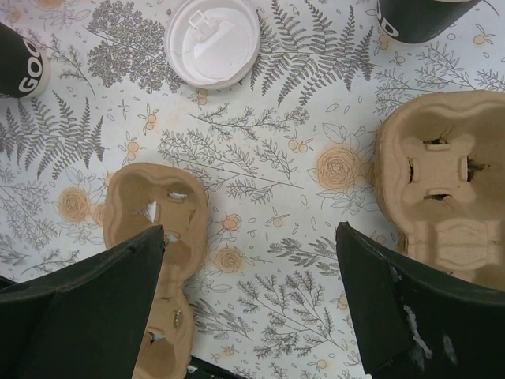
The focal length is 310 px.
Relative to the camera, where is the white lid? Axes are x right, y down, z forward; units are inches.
-1.5, -6.0, 11.7
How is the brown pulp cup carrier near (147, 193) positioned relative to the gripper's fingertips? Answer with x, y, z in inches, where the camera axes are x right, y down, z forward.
-4.2, -0.7, 6.6
